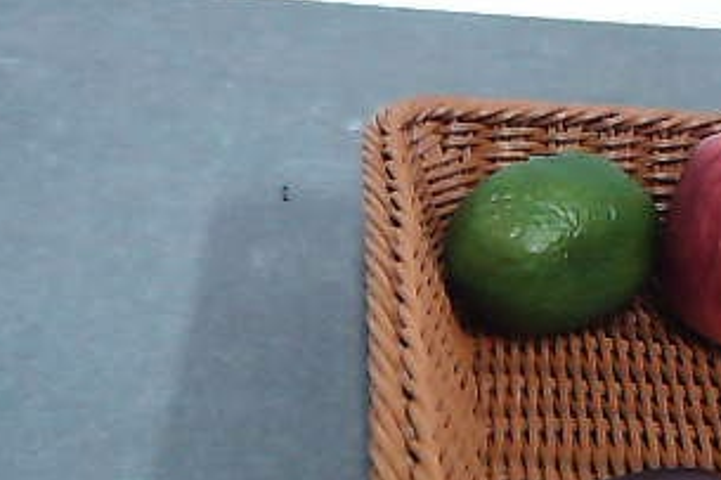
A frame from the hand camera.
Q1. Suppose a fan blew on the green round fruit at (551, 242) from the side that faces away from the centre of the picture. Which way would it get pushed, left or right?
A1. left

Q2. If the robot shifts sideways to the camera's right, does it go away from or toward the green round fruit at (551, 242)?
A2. toward

